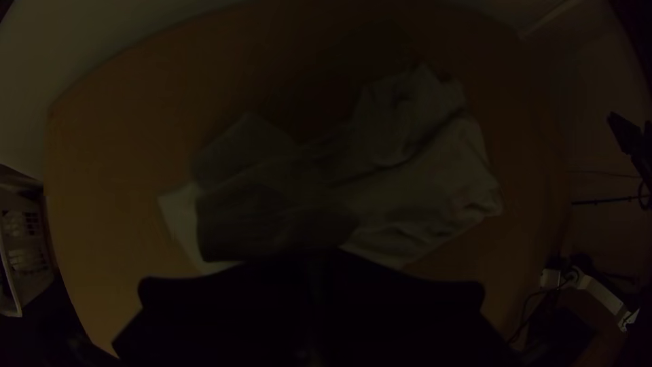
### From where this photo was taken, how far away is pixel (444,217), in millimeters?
231 mm

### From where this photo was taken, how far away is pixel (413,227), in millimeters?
220 mm

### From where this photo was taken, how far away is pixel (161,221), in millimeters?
235 mm

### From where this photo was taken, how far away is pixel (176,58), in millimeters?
256 mm

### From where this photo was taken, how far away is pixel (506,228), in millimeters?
315 mm

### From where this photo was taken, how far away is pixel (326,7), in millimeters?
300 mm

